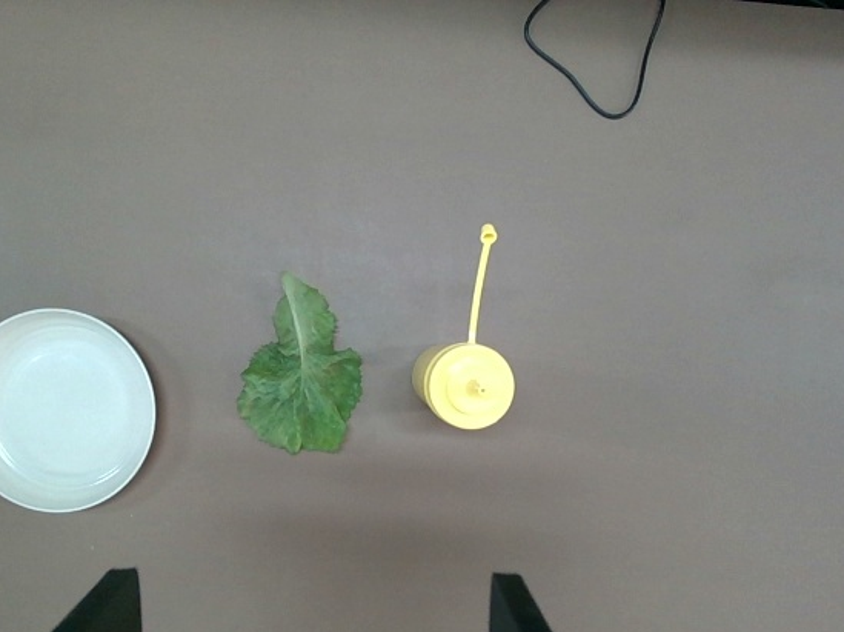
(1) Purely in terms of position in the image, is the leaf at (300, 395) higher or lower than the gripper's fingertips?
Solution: Higher
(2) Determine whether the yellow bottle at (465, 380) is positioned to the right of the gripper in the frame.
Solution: Yes
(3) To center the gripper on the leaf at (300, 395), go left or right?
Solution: Left
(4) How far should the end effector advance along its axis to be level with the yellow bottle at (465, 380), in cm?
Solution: 26.0 cm
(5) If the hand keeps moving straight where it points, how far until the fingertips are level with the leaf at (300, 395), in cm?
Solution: 41.7 cm
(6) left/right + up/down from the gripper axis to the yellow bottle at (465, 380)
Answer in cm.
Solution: Right 8.7 cm / up 2.3 cm
